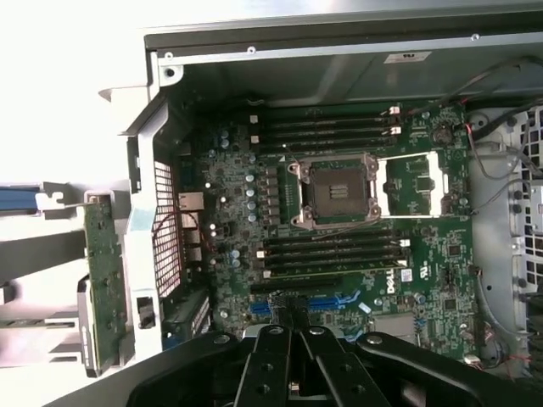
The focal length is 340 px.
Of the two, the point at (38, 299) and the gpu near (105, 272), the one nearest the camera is the gpu near (105, 272).
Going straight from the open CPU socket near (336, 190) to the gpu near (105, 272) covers 24.1 centimetres.
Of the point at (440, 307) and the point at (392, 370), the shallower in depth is the point at (392, 370).
